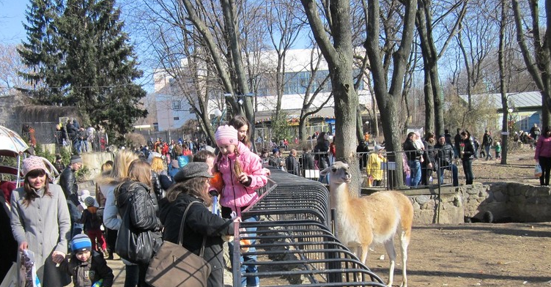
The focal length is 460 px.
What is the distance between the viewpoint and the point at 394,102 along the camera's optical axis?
1168 cm

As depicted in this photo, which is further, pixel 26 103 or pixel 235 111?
pixel 26 103

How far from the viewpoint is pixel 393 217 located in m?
6.53

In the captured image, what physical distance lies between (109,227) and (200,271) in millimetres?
1927

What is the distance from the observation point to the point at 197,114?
3049 centimetres

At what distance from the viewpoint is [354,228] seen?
579cm

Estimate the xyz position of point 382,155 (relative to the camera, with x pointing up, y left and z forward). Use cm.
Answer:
(-34, -296, 1302)

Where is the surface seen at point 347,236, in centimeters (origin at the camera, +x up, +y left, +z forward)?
(-114, -88, 570)

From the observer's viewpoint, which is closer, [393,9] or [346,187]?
[346,187]

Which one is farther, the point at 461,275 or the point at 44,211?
the point at 461,275

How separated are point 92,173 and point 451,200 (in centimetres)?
1536

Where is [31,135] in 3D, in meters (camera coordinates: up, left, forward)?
(0.36, 11.47, 21.56)

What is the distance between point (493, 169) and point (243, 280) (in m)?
16.9

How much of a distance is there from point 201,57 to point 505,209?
14821mm

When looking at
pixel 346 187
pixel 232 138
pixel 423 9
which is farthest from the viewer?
pixel 423 9

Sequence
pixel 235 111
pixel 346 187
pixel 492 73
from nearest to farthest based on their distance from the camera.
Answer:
pixel 346 187 < pixel 235 111 < pixel 492 73

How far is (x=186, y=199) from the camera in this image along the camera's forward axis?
10.7 ft

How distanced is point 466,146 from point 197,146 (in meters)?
28.2

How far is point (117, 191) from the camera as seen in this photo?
4.08 metres

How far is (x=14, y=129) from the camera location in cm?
2843

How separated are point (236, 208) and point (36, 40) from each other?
31129mm

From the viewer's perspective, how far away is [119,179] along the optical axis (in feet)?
14.6

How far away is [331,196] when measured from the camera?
5.72 m
